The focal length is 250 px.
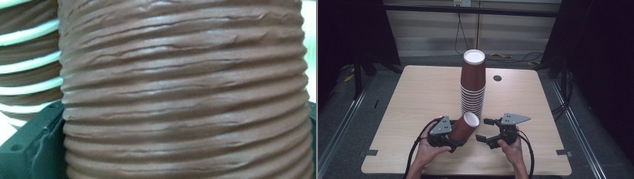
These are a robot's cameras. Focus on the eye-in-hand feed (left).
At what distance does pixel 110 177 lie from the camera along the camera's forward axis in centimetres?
6.0

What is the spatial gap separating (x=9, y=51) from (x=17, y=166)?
0.210 ft

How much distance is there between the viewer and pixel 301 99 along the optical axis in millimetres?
64

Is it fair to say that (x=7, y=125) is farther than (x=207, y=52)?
Yes

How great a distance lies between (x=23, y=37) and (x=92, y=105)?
0.199ft

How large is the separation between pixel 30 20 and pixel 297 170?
10.7 cm

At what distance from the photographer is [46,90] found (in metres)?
0.123

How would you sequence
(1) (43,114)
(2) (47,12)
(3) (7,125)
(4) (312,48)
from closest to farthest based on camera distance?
(1) (43,114) → (2) (47,12) → (3) (7,125) → (4) (312,48)

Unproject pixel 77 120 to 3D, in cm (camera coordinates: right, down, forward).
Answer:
(-2.2, 0.9, 6.7)

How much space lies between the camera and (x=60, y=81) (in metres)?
0.122

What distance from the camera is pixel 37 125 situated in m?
0.075

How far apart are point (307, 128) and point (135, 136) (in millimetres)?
46

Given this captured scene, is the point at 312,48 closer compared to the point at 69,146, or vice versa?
the point at 69,146

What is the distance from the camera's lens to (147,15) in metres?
0.056

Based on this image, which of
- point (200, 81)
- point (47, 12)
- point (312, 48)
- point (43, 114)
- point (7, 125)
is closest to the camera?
point (200, 81)

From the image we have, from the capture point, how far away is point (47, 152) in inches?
2.73

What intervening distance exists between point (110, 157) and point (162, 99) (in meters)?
0.019

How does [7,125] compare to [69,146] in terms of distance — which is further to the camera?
[7,125]

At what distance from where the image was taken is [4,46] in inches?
4.14

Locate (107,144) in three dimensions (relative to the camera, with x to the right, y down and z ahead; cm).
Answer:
(-1.2, 1.3, 6.0)

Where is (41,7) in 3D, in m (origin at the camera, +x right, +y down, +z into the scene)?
(-0.048, -0.033, 0.101)

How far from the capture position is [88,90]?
0.064 m

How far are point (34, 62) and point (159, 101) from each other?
0.262ft
